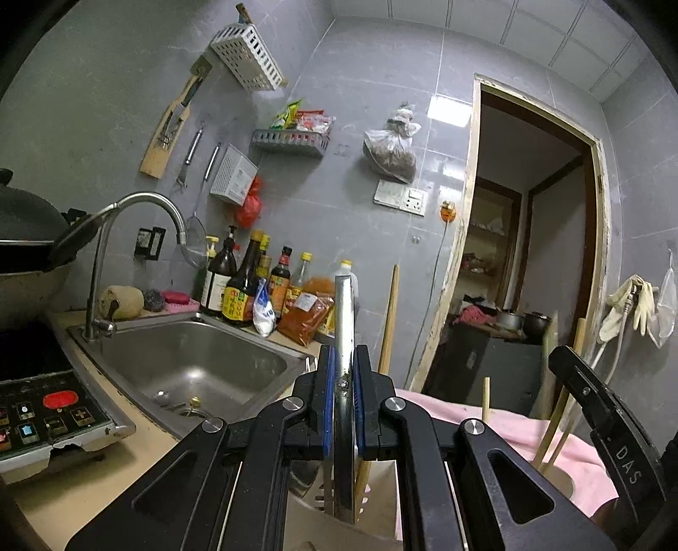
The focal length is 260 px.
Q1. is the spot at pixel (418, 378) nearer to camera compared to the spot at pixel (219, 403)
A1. no

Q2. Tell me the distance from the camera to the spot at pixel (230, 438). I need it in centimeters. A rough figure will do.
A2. 7 cm

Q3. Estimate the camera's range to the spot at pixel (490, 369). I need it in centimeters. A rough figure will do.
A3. 107 cm

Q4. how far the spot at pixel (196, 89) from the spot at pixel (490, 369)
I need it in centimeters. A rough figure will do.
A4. 155 cm

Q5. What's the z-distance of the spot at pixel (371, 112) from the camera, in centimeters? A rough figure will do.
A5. 81 cm

